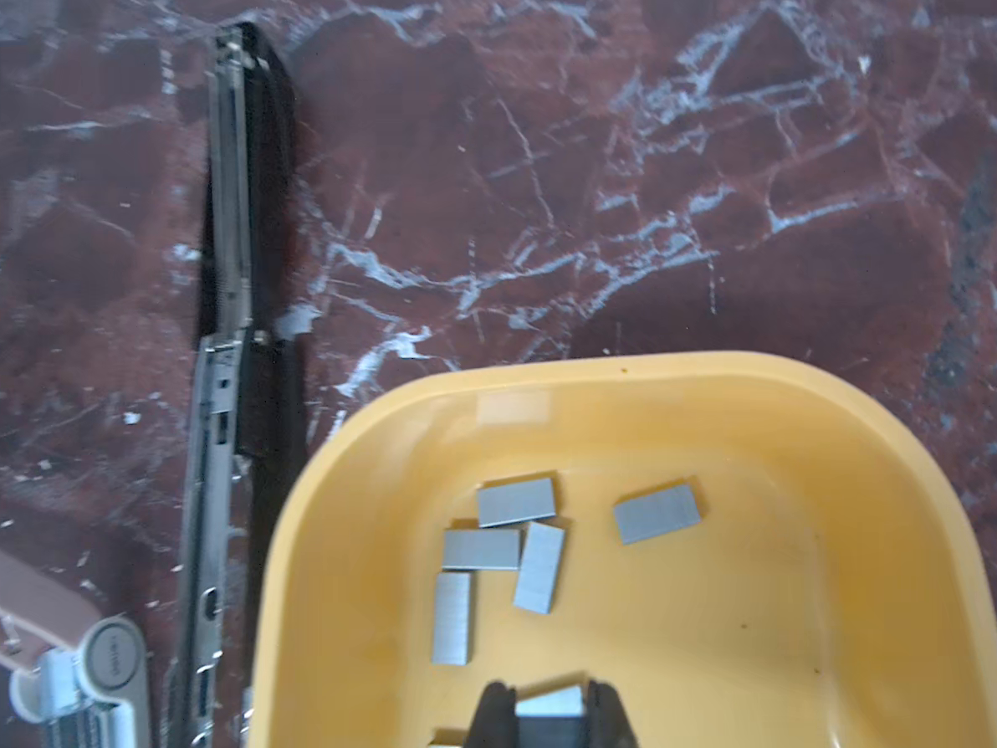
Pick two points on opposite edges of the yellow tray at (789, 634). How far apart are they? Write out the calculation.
True span ≈ 16.5 cm
Edge pixels: (261, 617), (994, 617)
Span in the image = 994 - 261 = 733 px
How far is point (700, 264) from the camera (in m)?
0.216
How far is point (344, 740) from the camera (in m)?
0.162
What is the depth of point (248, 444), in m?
0.199
